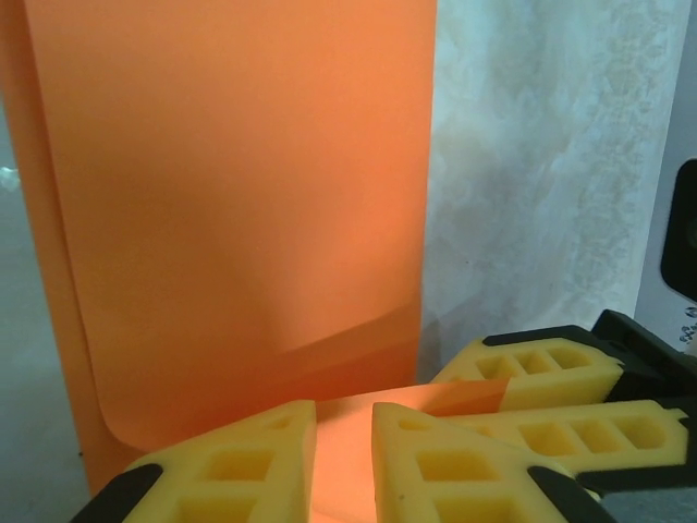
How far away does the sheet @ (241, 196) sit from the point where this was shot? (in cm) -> 8.3
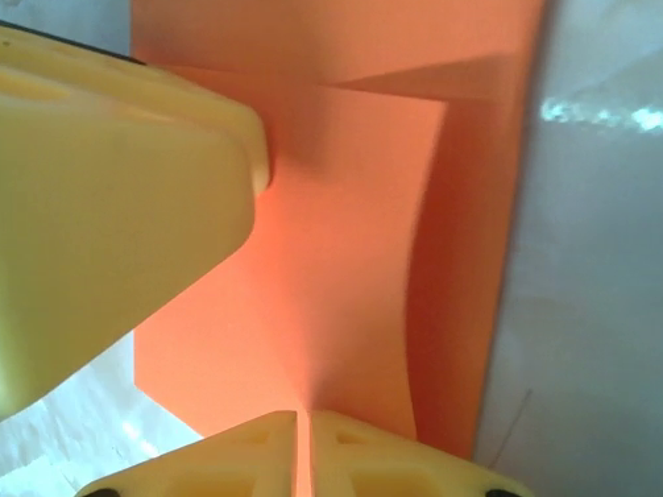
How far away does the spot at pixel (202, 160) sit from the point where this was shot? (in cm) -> 6.5
